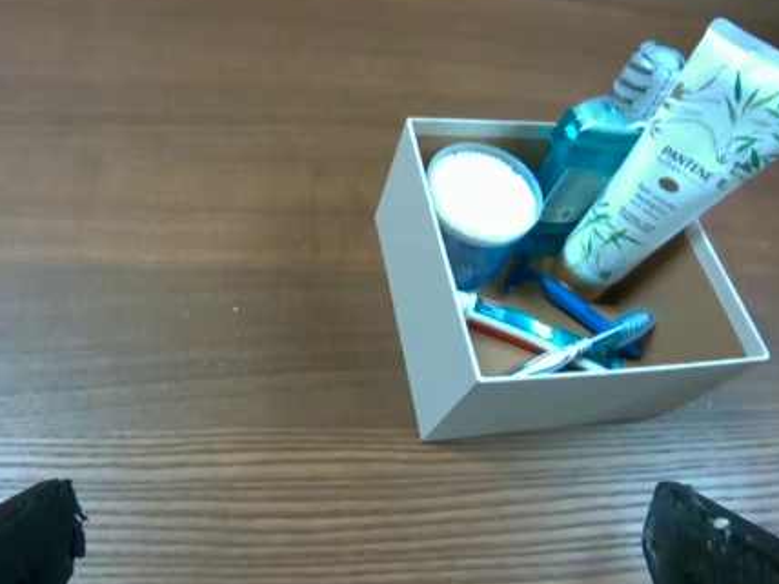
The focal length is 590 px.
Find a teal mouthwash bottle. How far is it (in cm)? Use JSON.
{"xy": [596, 133], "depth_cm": 36.9}
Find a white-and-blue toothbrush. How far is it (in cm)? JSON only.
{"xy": [637, 321], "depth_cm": 41.6}
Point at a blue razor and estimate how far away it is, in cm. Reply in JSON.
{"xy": [565, 299], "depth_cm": 44.1}
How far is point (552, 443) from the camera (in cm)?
39.7
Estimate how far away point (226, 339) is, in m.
0.39
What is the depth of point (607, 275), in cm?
42.5
